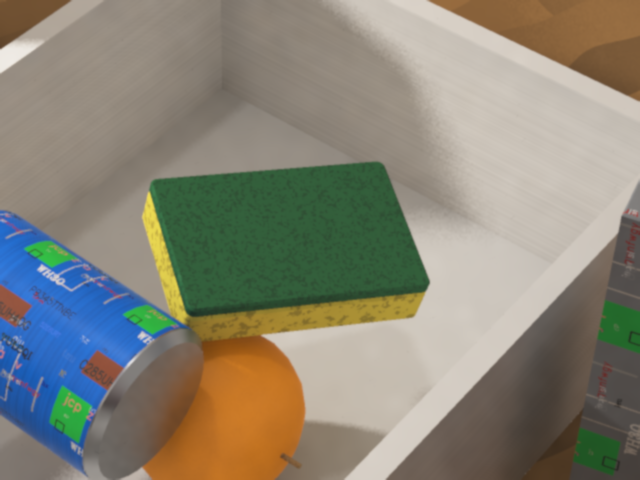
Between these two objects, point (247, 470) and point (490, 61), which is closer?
point (247, 470)

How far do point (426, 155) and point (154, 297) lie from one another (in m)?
0.164

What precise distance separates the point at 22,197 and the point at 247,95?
0.163 meters

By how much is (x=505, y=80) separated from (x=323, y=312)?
6.71 inches

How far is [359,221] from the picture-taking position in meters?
0.840

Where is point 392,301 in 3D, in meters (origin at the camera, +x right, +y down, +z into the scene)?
(0.033, 0.028, 0.828)

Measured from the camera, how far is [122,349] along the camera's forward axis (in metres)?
0.735

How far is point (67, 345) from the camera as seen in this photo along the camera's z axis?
73.9 centimetres

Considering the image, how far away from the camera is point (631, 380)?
29.62 inches

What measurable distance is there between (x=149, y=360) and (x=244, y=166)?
0.961 ft

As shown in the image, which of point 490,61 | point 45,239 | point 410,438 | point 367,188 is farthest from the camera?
point 490,61

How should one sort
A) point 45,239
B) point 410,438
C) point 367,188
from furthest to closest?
point 367,188 → point 45,239 → point 410,438

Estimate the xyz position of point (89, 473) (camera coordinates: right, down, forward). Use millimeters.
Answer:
(-94, 95, 749)

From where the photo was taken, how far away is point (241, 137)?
1.031m

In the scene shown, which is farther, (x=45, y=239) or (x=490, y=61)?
(x=490, y=61)

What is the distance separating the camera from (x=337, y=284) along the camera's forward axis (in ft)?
2.673

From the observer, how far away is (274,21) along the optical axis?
0.997 m

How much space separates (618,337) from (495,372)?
0.056 metres

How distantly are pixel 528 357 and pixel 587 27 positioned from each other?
14.79 inches

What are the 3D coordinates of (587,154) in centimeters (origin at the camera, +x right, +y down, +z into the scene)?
(13.1, -4.2, 90.5)

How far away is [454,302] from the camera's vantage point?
37.23 inches

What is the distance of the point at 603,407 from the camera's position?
0.770m
